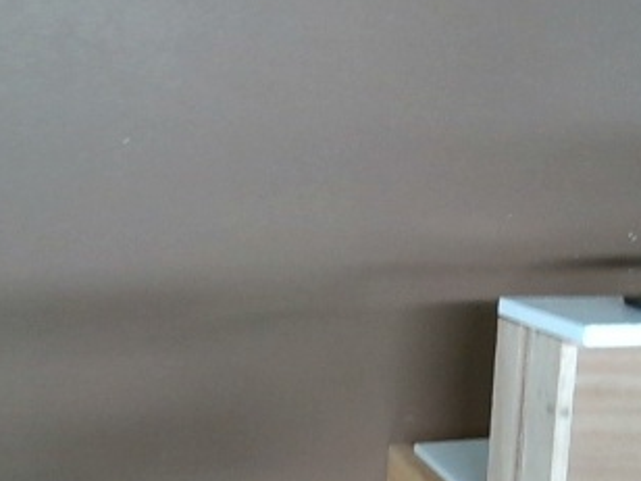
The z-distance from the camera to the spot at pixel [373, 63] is 52.2 centimetres.
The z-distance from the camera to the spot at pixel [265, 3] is 49.4 centimetres.
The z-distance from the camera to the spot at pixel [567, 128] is 56.7 centimetres.
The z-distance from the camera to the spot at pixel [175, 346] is 50.6 centimetres.
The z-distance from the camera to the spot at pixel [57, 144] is 46.9 centimetres.
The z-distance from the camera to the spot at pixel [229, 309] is 51.4 centimetres.
